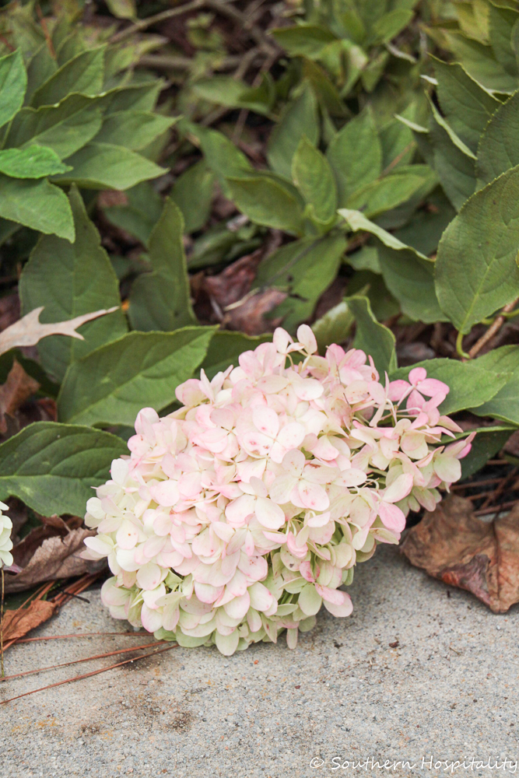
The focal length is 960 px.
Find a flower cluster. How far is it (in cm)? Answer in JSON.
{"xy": [267, 493], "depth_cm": 37.4}
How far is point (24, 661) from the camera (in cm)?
39.7
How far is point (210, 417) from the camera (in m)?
0.392
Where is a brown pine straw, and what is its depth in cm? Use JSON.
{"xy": [78, 635], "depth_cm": 41.3}
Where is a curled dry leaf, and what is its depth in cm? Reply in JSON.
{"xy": [48, 555], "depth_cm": 42.4}
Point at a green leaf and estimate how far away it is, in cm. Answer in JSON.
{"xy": [72, 290], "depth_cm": 48.7}
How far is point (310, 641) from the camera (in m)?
0.403
